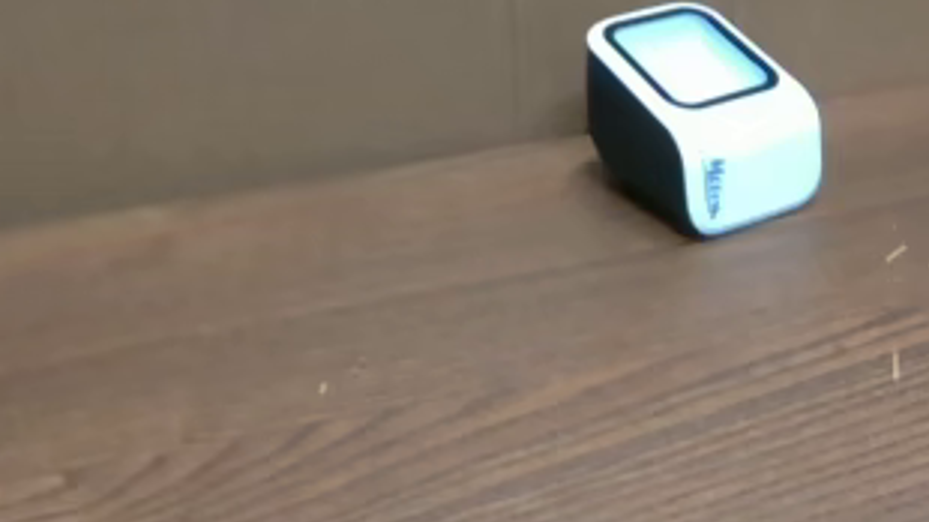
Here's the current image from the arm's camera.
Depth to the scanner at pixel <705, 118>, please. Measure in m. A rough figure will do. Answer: 0.49
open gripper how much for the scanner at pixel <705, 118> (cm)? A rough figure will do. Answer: 12
